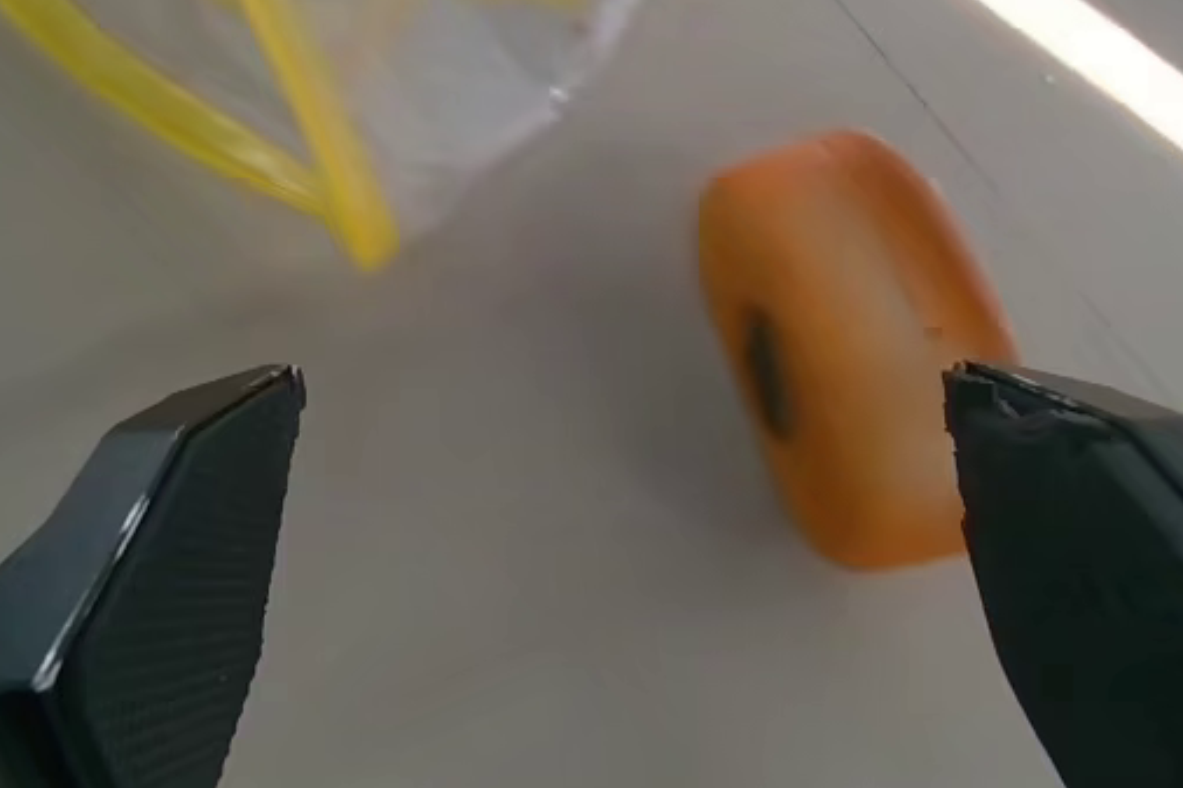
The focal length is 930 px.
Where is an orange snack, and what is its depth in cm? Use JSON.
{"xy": [847, 291], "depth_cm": 16.4}
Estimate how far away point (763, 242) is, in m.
0.172
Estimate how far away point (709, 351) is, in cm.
19.7
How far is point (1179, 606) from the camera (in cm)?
6.2
